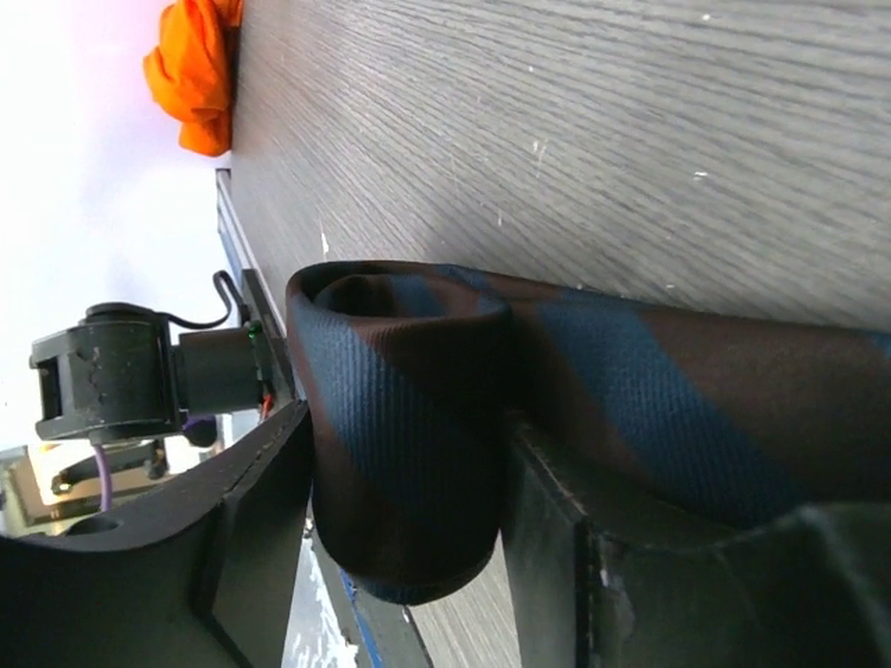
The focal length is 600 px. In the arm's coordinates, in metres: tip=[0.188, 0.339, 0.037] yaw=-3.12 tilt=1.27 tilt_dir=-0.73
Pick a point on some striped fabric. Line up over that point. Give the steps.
Striped fabric: pixel (760, 416)
Spot straight below the gripper: (498, 402)
Error right in the picture: about 0.079 m
Error up in the picture: about 0.018 m (as if seen from straight overhead; perspective puts the point's pixel below the landing spot)
Picture right, in the arm's axes = (cos(yaw), sin(yaw)) = (cos(-3.12), sin(-3.12)) = (-1.000, -0.022)
Picture up, in the arm's axes = (-sin(yaw), cos(yaw)) = (0.022, -1.000)
Move = error right * picture right + error up * picture up = 0.079 * (-1.000, -0.022) + 0.018 * (0.022, -1.000) = (-0.079, -0.020) m
Target = tip + move = (0.188, 0.339) + (-0.079, -0.020) = (0.109, 0.319) m
Distance to move = sqrt((-0.079)^2 + (-0.020)^2) = 0.081 m
Lined up before moving (within 0.02 m)? 0.081 >= 0.02, so no
